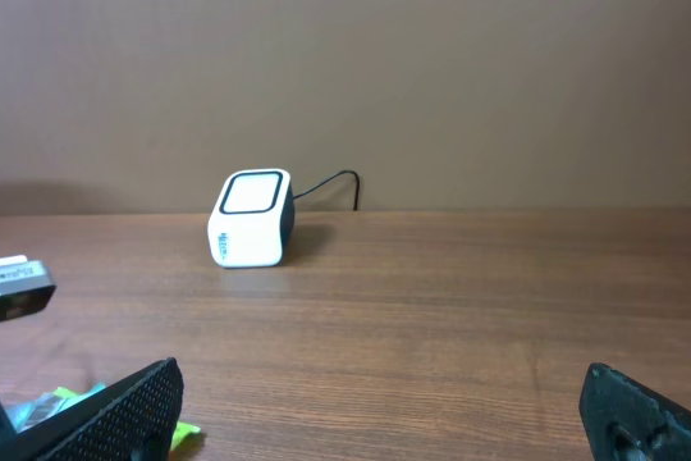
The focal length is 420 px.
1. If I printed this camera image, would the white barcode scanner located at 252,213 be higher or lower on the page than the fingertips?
higher
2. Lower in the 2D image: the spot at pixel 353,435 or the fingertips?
the spot at pixel 353,435
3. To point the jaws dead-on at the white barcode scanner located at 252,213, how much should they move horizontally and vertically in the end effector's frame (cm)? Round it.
left: 16, down: 12
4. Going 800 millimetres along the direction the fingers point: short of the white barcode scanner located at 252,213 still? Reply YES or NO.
NO
